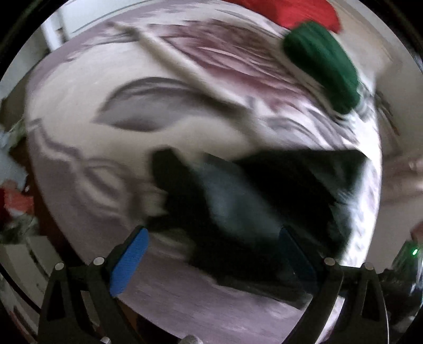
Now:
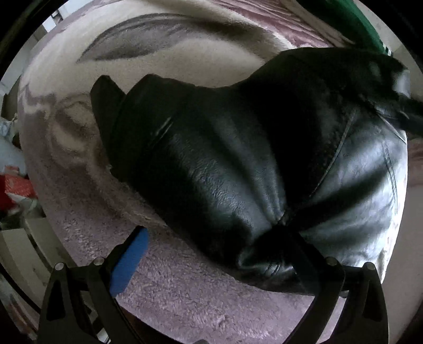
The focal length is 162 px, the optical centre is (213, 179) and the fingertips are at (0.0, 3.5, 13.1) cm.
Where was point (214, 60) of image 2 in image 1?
[211, 140]
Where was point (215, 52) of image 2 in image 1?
[212, 132]
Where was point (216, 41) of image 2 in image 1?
[213, 120]
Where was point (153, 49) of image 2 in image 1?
[162, 125]
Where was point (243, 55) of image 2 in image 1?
[234, 134]
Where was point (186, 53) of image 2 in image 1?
[189, 133]
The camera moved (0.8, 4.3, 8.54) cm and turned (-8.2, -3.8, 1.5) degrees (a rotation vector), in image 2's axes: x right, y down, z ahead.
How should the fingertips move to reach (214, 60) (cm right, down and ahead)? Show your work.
In image 1: (211, 140)
Lens distortion: too large to triangulate
Depth ≈ 14.7 cm
Right of the camera ≈ 0.1 cm
Down from the camera ≈ -13.4 cm
From the fingertips = (right, down, depth) - fingertips = (0.1, -13.4, 14.7) - (0.0, 3.5, 13.1) = (0.1, -16.9, 1.6) cm
Is that point where the fingertips would close? no
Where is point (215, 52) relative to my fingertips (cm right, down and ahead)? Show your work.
In image 1: (212, 132)
Lens distortion: too large to triangulate
Depth ≈ 14.9 cm
Right of the camera ≈ 0.2 cm
Down from the camera ≈ -15.2 cm
From the fingertips = (right, down, depth) - fingertips = (0.2, -15.2, 14.9) - (0.0, 3.5, 13.1) = (0.2, -18.7, 1.8) cm
Is that point where the fingertips would close? no
